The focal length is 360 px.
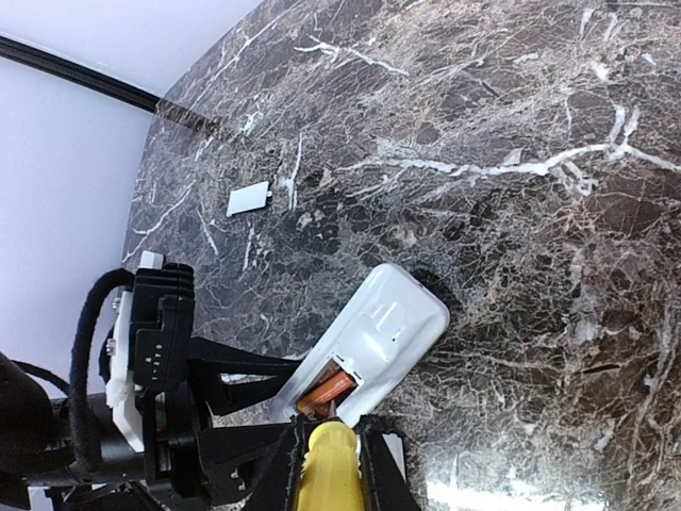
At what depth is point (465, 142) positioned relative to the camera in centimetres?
19.5

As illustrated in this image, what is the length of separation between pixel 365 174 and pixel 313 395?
146 mm

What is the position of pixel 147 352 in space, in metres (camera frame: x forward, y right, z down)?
(0.125, -0.070, 0.037)

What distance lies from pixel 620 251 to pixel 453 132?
0.383 ft

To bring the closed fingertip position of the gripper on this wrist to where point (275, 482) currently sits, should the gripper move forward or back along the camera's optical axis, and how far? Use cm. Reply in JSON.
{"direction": "back", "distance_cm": 2.9}

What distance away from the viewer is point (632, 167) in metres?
0.129

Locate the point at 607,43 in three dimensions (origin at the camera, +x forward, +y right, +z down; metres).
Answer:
(0.139, 0.155, -0.120)

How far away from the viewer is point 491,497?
142mm

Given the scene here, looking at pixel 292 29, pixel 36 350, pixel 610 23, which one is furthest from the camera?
pixel 36 350

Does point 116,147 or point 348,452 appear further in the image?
point 116,147

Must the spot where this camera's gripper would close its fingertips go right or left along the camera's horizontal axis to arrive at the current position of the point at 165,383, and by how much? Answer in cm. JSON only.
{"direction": "left", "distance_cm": 7.1}

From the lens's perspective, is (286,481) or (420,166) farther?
(420,166)

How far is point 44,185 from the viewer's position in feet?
1.743

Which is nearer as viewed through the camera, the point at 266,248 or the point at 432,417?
the point at 432,417

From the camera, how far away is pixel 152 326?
0.124 m

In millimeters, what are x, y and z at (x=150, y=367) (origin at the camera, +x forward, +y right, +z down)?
(130, -72, 45)

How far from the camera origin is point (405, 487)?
0.206ft

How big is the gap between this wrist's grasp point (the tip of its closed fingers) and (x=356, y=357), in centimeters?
9.4

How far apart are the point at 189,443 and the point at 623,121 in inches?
10.58

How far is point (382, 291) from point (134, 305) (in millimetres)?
119

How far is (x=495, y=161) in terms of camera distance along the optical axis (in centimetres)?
18.0

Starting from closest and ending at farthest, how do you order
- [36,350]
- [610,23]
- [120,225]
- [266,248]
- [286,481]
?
[286,481]
[610,23]
[266,248]
[36,350]
[120,225]

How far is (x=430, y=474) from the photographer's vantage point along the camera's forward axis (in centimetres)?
16.7

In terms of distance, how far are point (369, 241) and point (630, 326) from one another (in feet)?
0.515

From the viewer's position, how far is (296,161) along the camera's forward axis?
0.969 ft

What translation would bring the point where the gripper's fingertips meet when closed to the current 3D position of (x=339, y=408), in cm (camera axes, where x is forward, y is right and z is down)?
(10.1, 0.5, 3.4)

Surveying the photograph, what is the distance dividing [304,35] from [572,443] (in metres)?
0.403
